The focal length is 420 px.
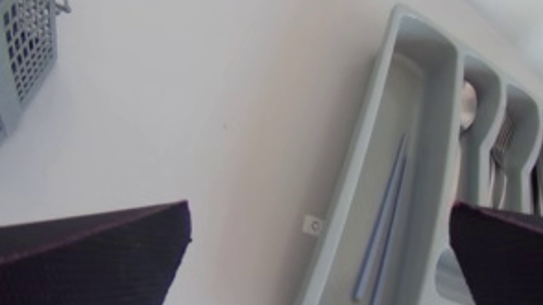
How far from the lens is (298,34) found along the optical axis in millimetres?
417

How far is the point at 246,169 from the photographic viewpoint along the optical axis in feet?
1.07

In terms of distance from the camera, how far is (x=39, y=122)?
28.1cm

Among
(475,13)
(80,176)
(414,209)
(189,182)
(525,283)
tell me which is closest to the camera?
(525,283)

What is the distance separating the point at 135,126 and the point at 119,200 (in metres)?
0.06

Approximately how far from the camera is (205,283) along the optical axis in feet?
0.90

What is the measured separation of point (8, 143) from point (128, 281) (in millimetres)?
251

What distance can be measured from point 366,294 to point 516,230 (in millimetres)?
259

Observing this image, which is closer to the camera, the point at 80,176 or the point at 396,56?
the point at 80,176

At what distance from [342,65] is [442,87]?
10.6 cm

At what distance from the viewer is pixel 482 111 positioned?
41.9cm

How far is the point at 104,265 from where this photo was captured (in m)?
0.07

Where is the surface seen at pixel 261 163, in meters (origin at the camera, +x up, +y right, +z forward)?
(-0.009, -0.008, 0.333)

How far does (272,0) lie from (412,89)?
181mm

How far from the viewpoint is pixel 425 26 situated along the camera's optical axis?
0.41 metres

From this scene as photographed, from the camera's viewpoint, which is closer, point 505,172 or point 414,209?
point 414,209

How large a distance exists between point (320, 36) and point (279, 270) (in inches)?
9.83

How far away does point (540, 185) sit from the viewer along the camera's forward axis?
433 millimetres

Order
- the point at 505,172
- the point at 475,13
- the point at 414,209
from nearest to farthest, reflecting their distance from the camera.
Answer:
the point at 414,209
the point at 505,172
the point at 475,13

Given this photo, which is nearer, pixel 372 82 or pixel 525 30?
pixel 372 82

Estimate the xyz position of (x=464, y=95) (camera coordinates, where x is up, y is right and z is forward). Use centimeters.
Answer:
(6.1, 21.3, 42.7)

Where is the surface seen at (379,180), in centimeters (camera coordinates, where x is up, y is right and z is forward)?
(-2.6, 9.5, 36.5)

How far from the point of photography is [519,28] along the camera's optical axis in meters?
0.65
